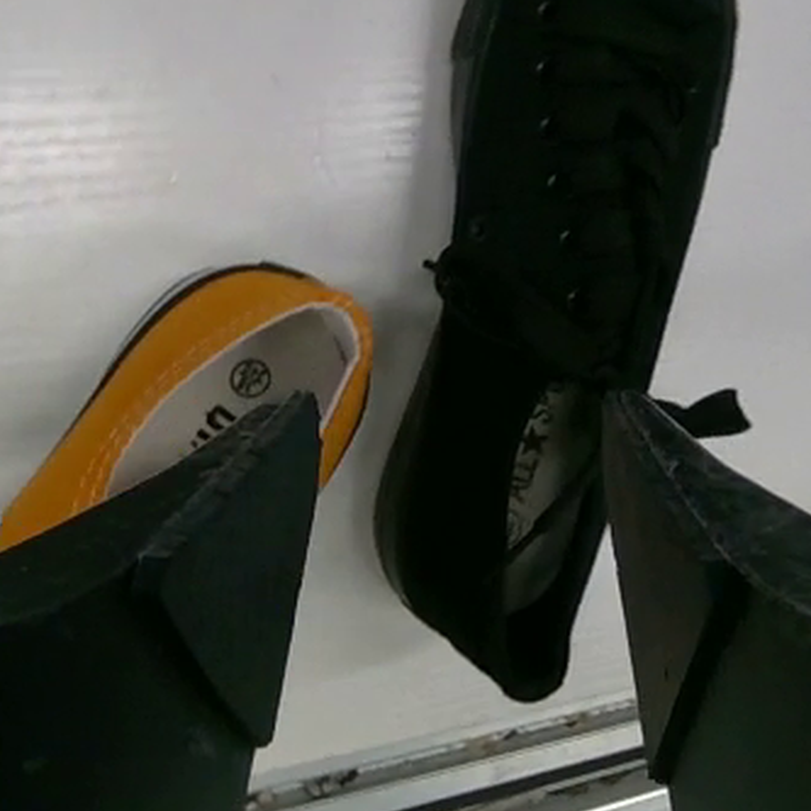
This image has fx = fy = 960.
If a spotlight sweeping sideways lit the all-black shoe first and then the orange sneaker, which way was it moving, left or right? Return JSON.
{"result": "left"}
Sideways bump of the orange sneaker with the gripper: trailing edge is right or left, camera view? Return JSON.
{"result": "right"}
